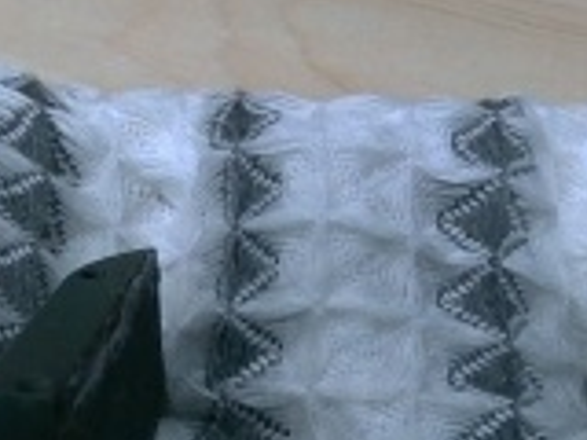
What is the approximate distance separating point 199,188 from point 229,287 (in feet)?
0.043

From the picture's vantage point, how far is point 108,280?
0.083 meters

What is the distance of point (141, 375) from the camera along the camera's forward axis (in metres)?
0.081

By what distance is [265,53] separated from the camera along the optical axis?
148 mm

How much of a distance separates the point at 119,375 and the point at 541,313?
48 millimetres

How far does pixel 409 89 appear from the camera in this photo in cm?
14.2

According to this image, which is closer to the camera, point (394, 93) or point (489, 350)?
point (489, 350)

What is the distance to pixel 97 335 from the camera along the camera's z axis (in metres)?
0.073

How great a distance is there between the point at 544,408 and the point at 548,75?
7.6cm

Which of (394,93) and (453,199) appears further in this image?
(394,93)

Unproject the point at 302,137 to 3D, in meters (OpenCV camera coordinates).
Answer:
(0.001, -0.010, 0.098)

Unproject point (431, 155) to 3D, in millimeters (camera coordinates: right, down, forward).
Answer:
(17, -8, 96)

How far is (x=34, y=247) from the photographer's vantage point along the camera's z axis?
0.093m

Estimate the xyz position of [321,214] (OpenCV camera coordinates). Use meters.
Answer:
(0.003, -0.001, 0.094)

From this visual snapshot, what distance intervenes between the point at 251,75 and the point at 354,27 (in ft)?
0.072

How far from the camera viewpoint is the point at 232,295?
92 mm

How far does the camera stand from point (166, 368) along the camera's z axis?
89mm

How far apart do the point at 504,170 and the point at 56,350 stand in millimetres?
56

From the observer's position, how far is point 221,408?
0.287ft

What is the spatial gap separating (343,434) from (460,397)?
0.045 ft

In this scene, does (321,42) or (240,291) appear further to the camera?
(321,42)
